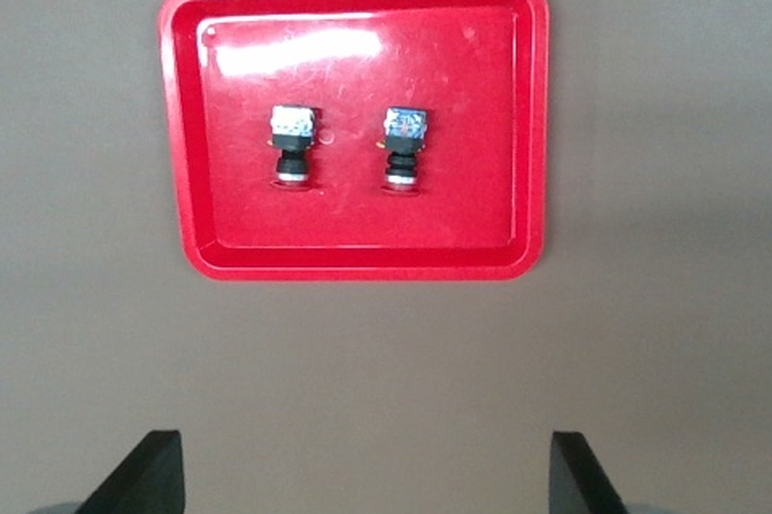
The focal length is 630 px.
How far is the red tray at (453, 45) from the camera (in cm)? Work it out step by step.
True size ~ 33.3 cm
Edge pixels: (170, 126), (545, 126)
Size in pixels = 545 - 170 = 375 px
Depth = focal length * true size / size in pixels = 630 * 33.3 / 375 = 55.9 cm
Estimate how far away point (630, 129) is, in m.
0.561
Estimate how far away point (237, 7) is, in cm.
54.2
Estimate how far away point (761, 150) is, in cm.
55.8
